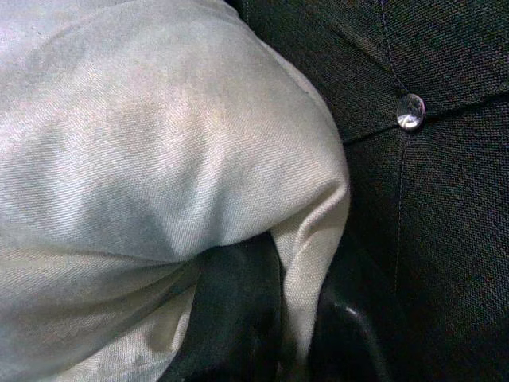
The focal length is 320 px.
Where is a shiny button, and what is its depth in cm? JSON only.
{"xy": [410, 107], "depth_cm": 15.2}
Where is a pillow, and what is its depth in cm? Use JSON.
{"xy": [165, 139], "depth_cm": 6.1}
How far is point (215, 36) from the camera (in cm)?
7.7
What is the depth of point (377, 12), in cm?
15.3
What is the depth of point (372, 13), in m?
0.157
